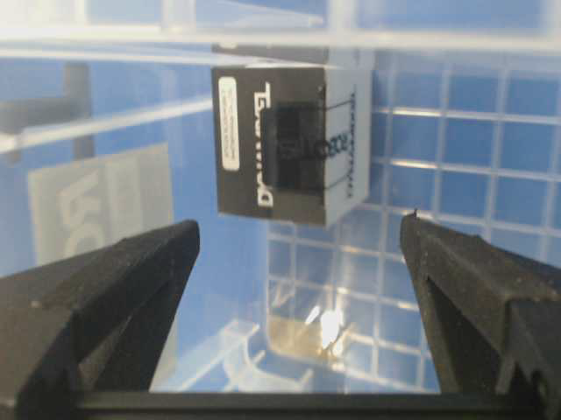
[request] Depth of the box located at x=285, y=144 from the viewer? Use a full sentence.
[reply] The range from the camera to the box located at x=285, y=144 is 20.9 cm.
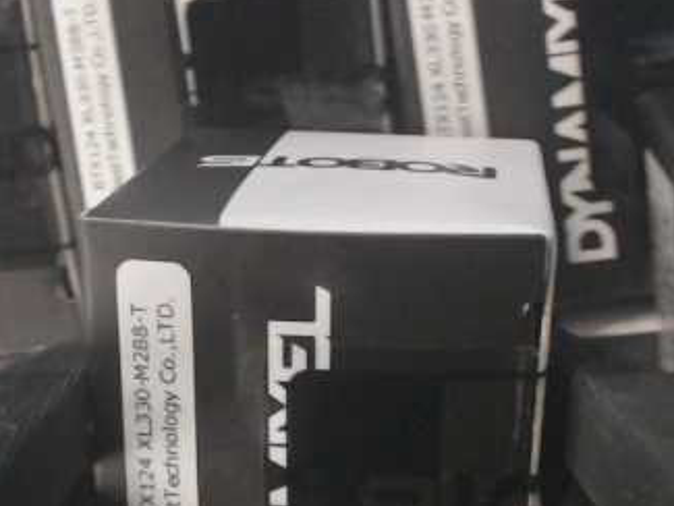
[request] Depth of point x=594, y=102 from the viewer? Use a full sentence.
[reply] The range from the camera to point x=594, y=102 is 18.2 cm.
